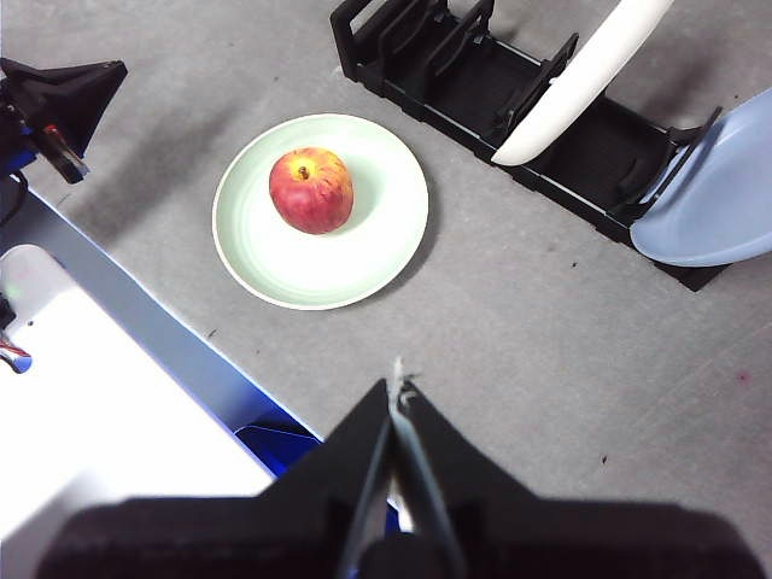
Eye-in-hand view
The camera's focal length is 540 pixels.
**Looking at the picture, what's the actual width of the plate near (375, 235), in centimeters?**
19.6 cm

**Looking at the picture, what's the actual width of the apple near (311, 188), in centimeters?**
7.2 cm

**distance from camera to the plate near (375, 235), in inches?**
19.6 in

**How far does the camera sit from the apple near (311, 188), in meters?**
0.450 m

